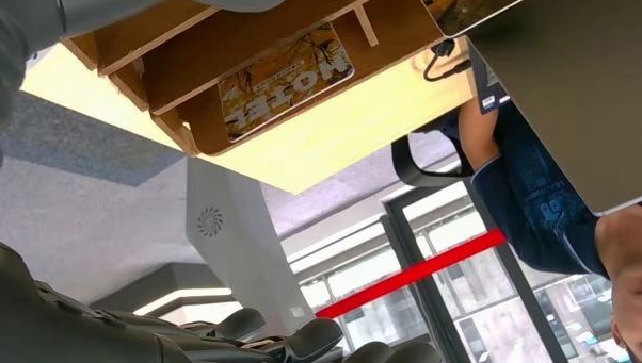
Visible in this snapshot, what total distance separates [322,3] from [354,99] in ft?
1.172

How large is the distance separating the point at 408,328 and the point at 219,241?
2375 millimetres

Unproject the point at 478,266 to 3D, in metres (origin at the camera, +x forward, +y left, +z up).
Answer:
(3.548, -1.174, -0.639)

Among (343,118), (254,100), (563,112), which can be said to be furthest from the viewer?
(343,118)

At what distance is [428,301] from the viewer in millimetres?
3511

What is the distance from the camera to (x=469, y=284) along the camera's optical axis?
3529 millimetres

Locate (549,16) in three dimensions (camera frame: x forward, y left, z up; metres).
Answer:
(0.447, -0.209, 0.151)

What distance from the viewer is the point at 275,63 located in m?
0.199

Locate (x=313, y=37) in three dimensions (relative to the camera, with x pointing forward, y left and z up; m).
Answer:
(0.199, 0.003, 0.059)

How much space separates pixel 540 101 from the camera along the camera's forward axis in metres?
0.393

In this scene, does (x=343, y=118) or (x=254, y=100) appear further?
(x=343, y=118)

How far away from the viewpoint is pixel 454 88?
63.1 cm

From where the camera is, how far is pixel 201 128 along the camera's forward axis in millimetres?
235

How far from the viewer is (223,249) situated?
1.508 meters

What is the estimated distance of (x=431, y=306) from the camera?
3.504 m

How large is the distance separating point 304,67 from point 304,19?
0.024 meters

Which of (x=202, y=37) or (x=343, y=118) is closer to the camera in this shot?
(x=202, y=37)

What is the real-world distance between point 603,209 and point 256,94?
0.812 feet

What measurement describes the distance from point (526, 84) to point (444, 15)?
0.266 meters

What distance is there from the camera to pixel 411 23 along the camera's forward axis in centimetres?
21.5

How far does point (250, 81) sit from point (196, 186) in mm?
1486

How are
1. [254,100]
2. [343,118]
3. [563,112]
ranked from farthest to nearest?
[343,118], [563,112], [254,100]
